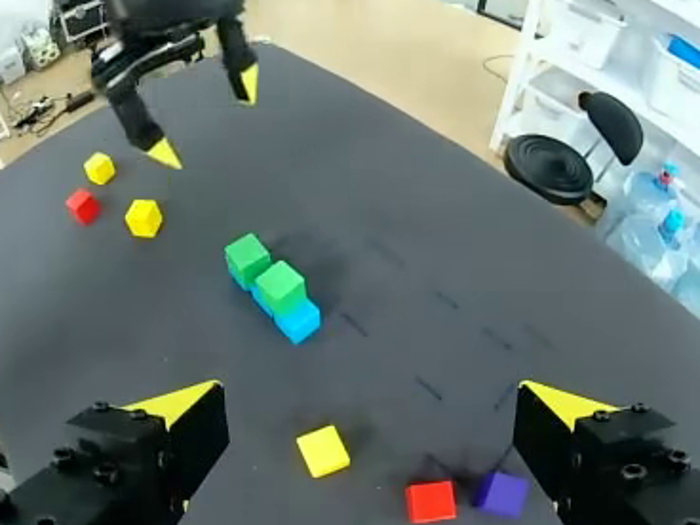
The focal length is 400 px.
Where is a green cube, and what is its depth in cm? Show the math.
Pixel: (282, 288)
Endpoints: (264, 272), (298, 305)
Span in pixels = √((298 - 264)² + (305 - 272)²) = 47 px
Physical span ≈ 3.9 cm
Distance from the camera = focal length × physical span / span in pixels = 400 × 3.9 / 47 = 33.2 cm
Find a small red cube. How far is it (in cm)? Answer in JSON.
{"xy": [430, 499], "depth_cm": 24.6}
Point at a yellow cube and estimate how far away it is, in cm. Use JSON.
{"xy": [324, 451], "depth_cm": 26.3}
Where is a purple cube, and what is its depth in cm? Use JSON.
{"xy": [501, 493], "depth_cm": 24.9}
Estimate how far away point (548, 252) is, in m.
0.441
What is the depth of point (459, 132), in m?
1.885
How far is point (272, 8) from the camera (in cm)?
283.0
